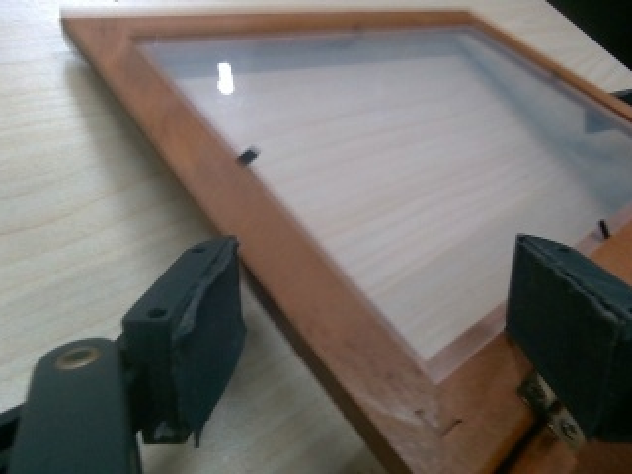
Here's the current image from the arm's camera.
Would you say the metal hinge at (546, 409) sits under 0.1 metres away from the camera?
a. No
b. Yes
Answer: b
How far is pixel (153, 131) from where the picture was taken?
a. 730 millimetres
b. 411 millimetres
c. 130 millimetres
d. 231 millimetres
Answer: c
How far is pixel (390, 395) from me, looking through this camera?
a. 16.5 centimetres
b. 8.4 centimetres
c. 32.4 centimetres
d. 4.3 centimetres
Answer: b
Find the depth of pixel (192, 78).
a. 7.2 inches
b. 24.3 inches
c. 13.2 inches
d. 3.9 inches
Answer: a
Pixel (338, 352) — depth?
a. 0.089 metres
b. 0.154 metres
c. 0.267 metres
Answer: a
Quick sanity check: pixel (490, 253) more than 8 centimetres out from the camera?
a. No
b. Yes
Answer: b
